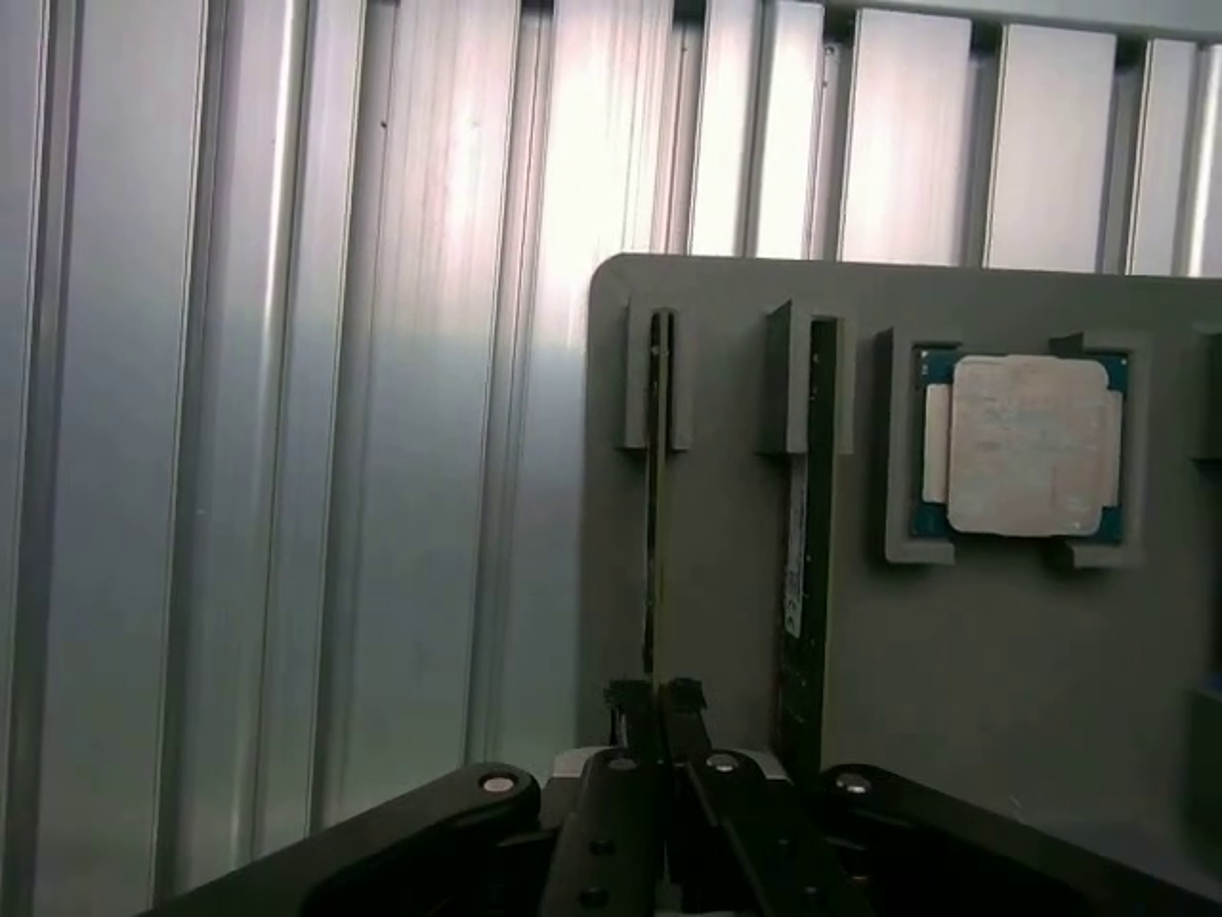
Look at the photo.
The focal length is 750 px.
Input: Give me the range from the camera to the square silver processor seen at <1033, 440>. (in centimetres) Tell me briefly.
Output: The depth of the square silver processor seen at <1033, 440> is 18.0 centimetres.
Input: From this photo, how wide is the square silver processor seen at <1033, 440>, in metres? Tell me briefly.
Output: Edge to edge, the square silver processor seen at <1033, 440> spans 0.041 metres.
